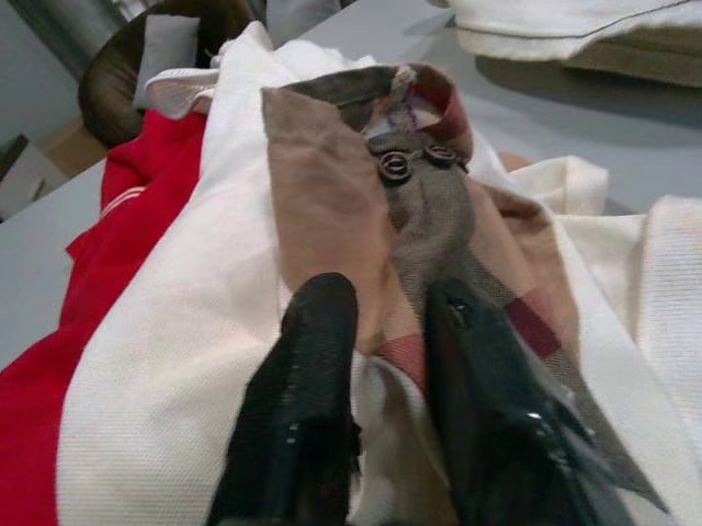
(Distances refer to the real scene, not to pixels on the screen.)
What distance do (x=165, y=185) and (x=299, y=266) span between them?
0.13m

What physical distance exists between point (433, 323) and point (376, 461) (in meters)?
0.03

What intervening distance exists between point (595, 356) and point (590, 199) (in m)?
0.07

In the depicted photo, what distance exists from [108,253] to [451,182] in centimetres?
14.5

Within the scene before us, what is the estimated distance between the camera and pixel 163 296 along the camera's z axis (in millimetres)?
123

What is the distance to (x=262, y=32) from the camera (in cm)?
31.7

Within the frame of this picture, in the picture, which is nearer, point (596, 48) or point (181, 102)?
point (596, 48)

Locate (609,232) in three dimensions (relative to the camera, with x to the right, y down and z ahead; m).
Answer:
(0.083, -0.010, 0.141)

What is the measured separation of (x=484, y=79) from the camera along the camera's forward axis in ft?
0.88

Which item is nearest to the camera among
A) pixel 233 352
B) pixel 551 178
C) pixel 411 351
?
pixel 411 351

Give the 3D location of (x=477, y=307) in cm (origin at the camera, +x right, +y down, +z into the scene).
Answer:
(2.2, 0.7, 7.8)

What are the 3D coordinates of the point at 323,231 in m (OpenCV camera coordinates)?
(-0.007, -0.009, 0.118)

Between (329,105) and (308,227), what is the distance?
0.132 feet

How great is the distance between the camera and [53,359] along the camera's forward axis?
168 millimetres

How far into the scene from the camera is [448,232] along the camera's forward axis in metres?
0.12

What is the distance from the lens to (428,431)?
80mm

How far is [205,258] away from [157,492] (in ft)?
0.22

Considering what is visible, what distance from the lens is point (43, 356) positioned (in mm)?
170

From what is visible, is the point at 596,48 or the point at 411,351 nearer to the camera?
the point at 411,351

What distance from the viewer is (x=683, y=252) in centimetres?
12.6

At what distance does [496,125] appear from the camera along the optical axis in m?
0.24

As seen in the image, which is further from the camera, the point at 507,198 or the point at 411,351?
the point at 507,198

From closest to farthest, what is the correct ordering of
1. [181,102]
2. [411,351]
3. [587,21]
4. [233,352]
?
[411,351]
[233,352]
[587,21]
[181,102]
